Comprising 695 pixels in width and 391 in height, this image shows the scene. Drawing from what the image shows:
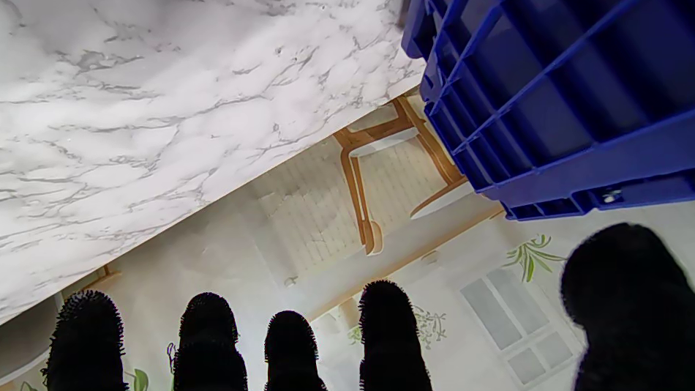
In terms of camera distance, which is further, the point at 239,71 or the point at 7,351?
the point at 7,351

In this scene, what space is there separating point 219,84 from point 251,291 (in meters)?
0.346

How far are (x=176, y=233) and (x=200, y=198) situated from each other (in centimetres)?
12.3

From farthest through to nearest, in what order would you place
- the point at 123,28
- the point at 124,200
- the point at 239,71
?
the point at 124,200 → the point at 239,71 → the point at 123,28

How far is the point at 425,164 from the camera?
64.1 cm

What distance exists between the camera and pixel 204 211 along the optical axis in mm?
507

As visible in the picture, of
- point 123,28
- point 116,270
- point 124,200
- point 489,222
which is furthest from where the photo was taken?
point 489,222

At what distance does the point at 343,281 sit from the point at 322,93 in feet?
1.047

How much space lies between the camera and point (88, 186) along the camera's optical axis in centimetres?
24.7

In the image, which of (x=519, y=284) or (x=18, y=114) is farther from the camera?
(x=519, y=284)

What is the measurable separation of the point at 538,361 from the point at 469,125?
1.540 feet

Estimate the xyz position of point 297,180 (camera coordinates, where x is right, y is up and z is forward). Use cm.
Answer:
(-7.2, 2.0, 55.7)

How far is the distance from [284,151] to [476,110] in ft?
0.777

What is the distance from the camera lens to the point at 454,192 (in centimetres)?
64.2

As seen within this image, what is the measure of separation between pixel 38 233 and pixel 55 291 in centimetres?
23.1

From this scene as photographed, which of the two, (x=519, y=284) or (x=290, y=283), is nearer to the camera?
(x=290, y=283)

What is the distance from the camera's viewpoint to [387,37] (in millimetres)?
289

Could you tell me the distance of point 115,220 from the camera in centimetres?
33.2

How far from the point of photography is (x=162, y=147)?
254 millimetres

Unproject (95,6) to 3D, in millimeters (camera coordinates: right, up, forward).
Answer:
(-87, 65, 131)

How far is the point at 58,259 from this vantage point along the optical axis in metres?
0.342

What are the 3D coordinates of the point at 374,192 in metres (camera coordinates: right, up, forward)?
(0.037, 0.003, 0.603)

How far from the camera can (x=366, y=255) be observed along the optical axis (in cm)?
58.6
